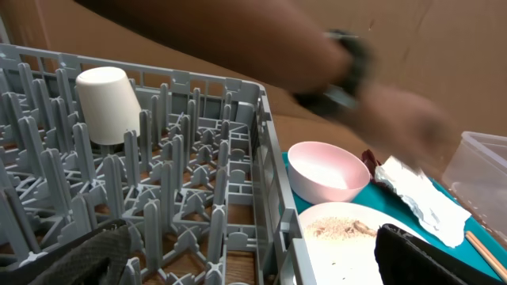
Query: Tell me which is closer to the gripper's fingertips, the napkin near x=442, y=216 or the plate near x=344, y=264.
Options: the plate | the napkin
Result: the plate
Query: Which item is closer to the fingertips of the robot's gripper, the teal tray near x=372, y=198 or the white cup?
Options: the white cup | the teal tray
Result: the white cup
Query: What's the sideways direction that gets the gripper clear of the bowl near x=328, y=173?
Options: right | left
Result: left
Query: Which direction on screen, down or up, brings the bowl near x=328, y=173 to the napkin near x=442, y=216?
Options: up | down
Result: down
